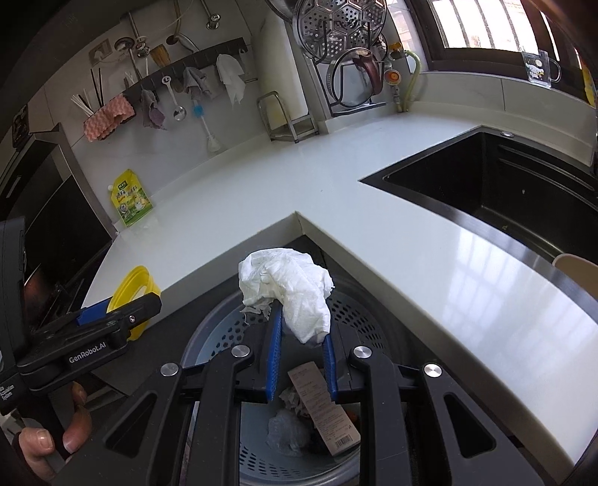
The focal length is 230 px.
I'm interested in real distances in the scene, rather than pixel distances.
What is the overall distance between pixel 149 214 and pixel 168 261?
1.499ft

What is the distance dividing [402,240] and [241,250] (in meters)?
0.185

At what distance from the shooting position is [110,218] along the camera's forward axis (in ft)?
2.033

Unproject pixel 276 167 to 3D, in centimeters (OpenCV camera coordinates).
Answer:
(-5.2, -18.7, 46.6)

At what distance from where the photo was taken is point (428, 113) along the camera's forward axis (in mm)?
528

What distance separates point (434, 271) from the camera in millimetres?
149

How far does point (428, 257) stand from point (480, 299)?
2.19 inches

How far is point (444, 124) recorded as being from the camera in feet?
1.366

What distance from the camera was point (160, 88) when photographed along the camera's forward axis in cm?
49.5

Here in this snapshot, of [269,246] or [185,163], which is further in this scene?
[185,163]

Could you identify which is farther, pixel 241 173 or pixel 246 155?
pixel 246 155

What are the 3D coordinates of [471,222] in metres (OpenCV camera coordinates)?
(0.159, -0.030, 0.169)

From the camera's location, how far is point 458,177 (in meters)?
0.347

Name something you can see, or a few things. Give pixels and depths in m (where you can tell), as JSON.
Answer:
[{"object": "receipt", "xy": [325, 404], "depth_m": 0.323}, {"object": "basket", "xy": [224, 329], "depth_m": 0.304}, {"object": "yellow lid", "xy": [129, 284], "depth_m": 0.190}, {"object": "black sink", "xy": [505, 187]}, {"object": "crumpled white paper towel", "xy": [292, 284], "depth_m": 0.112}]

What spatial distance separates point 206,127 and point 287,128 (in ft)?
0.919

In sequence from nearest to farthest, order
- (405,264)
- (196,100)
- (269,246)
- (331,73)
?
(405,264)
(269,246)
(331,73)
(196,100)

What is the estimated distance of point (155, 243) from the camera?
0.389 m

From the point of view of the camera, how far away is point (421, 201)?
0.217 m
